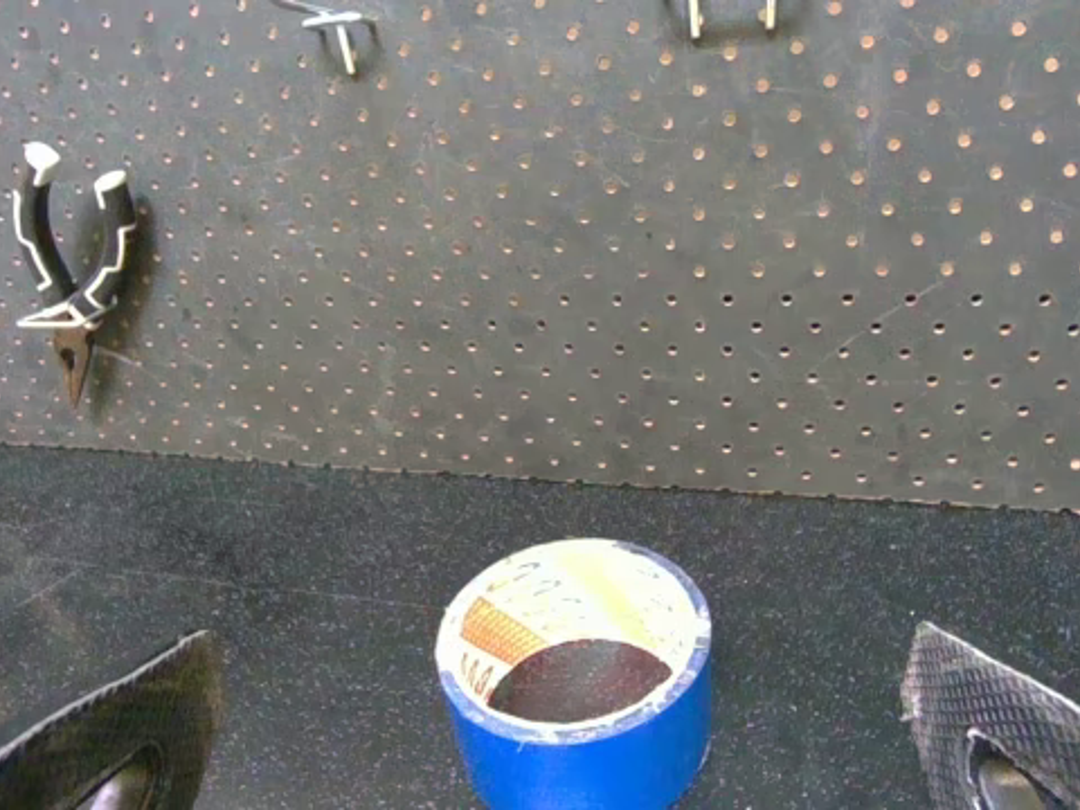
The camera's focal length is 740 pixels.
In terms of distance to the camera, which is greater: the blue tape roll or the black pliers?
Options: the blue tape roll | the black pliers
the black pliers
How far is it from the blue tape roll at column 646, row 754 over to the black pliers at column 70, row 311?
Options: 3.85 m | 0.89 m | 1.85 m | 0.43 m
0.43 m
